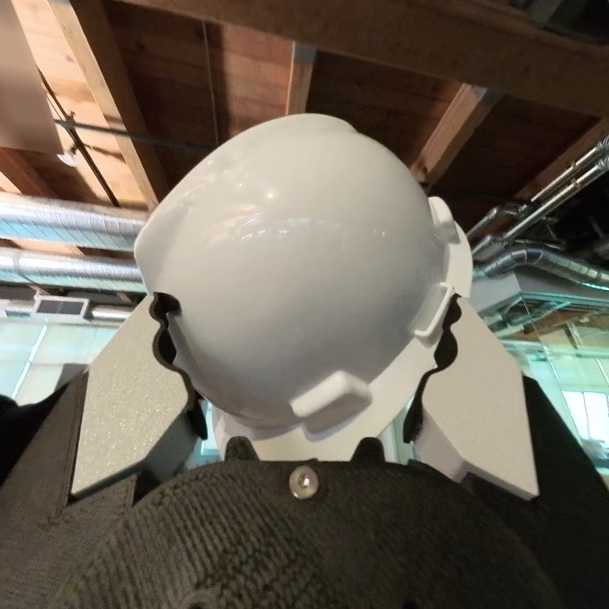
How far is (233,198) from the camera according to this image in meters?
0.107

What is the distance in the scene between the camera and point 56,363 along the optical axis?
4.239m

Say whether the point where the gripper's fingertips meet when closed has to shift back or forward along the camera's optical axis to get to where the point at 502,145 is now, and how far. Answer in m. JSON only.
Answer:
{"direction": "forward", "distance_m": 2.133}

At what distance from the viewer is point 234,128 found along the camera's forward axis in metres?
2.167

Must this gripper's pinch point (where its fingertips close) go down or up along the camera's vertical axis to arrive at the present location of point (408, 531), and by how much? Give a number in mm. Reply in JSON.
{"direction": "down", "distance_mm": 53}

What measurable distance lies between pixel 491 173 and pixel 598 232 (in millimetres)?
1148

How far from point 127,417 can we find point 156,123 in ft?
9.382

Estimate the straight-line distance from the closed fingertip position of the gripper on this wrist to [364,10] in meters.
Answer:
1.667

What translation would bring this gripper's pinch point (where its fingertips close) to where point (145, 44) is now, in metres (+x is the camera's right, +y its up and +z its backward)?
(-1.049, 1.703, -1.536)

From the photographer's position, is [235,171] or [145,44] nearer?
[235,171]

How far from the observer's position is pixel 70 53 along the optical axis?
1.732 metres

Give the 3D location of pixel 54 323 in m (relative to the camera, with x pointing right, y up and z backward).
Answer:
(-4.345, -0.334, -4.445)

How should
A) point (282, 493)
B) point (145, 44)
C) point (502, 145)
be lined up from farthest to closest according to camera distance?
point (502, 145)
point (145, 44)
point (282, 493)

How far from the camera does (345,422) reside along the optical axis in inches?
4.80

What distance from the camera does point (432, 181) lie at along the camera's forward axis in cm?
224.1

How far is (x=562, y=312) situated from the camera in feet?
12.652

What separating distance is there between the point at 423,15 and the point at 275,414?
71.03 inches

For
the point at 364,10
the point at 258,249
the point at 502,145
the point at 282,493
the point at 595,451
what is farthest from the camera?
the point at 595,451

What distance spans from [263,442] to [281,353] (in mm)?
58

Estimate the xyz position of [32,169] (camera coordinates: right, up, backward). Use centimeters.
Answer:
(-267.6, 133.1, -251.4)

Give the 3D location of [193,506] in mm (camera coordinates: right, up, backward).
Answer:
(-20, -37, -46)

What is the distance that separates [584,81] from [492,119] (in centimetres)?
75.1

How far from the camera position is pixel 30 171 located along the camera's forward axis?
2.502m

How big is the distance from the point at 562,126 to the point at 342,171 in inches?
128.26

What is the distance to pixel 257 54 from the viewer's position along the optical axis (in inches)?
67.94

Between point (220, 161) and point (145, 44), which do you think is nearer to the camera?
point (220, 161)

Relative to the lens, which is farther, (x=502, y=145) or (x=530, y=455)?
(x=502, y=145)
